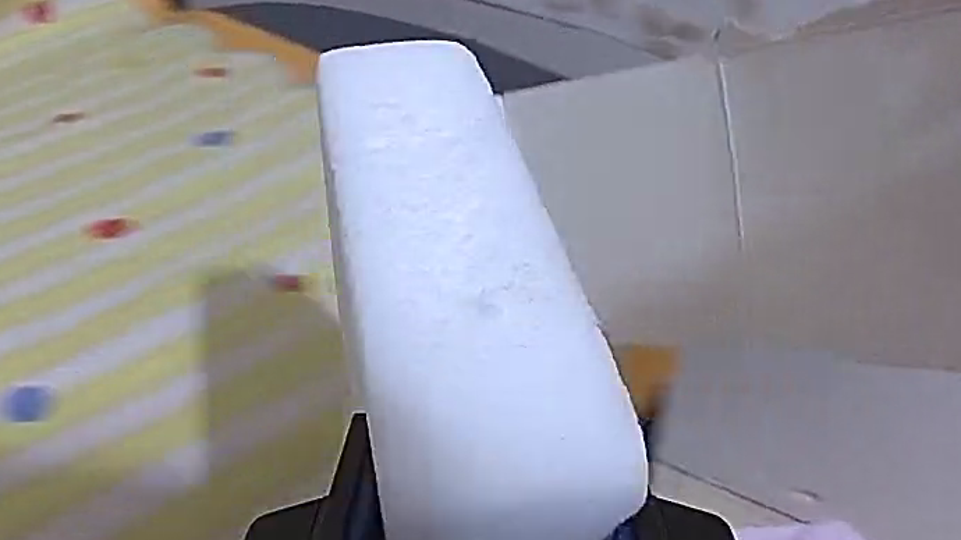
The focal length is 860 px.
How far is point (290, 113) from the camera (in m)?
0.391
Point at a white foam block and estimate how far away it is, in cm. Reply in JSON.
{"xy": [503, 427], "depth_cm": 8.9}
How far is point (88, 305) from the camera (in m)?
0.267
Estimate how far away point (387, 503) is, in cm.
8.9
